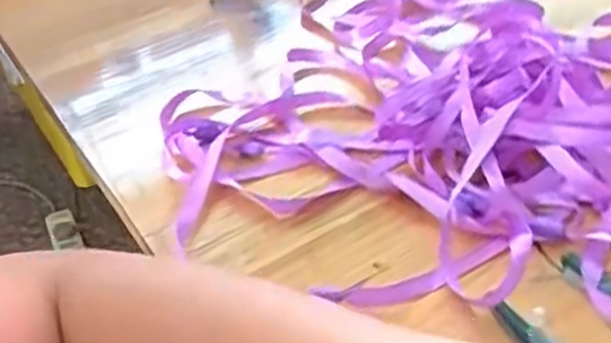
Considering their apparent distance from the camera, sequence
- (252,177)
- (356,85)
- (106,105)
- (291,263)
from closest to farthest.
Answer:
(291,263)
(252,177)
(356,85)
(106,105)

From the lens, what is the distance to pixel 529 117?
0.408 meters

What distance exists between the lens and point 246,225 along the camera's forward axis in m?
0.404

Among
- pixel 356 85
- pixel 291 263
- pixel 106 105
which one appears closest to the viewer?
pixel 291 263

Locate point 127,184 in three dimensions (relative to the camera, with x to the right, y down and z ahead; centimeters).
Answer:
(-17.6, 1.3, 71.8)

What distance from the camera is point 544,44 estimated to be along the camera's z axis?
0.443 m

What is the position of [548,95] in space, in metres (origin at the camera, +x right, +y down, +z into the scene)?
(0.130, -0.041, 0.410)

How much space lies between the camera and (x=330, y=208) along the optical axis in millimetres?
411

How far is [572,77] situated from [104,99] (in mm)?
366

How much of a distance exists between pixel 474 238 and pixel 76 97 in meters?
0.364

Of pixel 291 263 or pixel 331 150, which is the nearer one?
pixel 291 263

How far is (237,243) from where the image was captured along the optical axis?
15.59 inches

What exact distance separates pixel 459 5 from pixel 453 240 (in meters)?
0.206

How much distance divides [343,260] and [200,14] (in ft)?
0.997

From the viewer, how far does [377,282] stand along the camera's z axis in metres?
0.371

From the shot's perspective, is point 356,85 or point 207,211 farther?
point 356,85

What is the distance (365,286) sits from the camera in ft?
1.214

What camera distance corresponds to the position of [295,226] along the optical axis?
40.5cm

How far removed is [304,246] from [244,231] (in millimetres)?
35

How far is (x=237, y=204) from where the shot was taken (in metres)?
0.414

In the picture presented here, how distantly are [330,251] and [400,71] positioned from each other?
15.1 centimetres

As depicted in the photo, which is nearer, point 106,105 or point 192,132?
point 192,132

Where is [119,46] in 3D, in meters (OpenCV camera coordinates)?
(-0.144, -0.096, 0.568)
